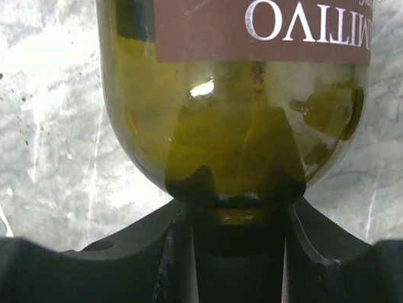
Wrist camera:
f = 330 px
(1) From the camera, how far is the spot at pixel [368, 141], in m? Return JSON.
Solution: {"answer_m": 0.169}
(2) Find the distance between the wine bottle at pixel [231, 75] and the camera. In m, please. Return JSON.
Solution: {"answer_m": 0.080}
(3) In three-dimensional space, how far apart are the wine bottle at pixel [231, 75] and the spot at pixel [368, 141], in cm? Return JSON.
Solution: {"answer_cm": 12.2}
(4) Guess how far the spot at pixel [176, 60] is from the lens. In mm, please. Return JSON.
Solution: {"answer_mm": 83}
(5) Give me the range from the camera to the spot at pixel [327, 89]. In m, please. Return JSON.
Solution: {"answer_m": 0.085}
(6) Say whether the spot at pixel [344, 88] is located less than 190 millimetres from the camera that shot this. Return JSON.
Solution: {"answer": true}
